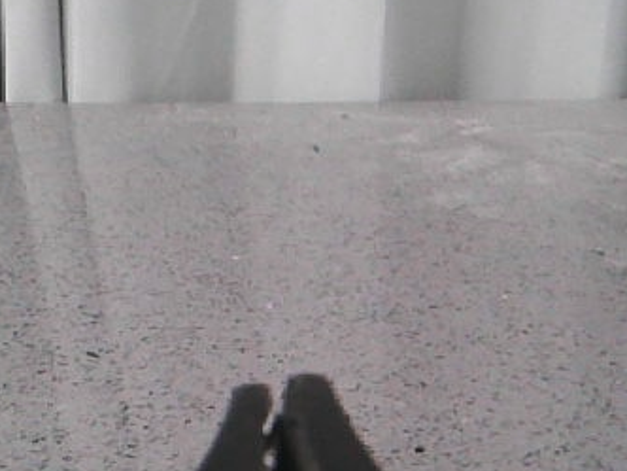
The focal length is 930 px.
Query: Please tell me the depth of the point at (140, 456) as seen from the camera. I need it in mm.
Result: about 287 millimeters
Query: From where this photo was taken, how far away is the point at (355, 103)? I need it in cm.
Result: about 66.6 centimeters
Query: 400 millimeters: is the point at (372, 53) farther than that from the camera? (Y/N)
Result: Y
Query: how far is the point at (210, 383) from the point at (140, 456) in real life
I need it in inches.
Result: about 1.8 inches
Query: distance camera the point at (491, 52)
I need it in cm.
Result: about 68.2 centimeters
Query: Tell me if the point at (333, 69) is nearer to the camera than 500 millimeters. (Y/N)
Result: N
